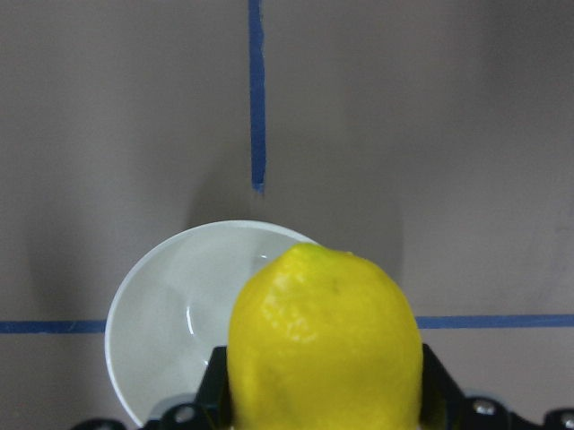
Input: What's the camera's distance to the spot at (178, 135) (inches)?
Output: Close to 11.1 inches.
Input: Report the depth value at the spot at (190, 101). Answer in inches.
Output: The spot at (190, 101) sits about 10.9 inches away.
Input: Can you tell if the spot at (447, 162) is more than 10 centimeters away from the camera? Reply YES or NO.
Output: YES
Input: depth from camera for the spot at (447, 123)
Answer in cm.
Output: I'd say 27.6 centimeters.
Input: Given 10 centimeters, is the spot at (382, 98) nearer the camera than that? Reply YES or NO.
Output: NO
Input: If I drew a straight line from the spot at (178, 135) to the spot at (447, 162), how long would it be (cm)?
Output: It's about 18.2 centimeters.
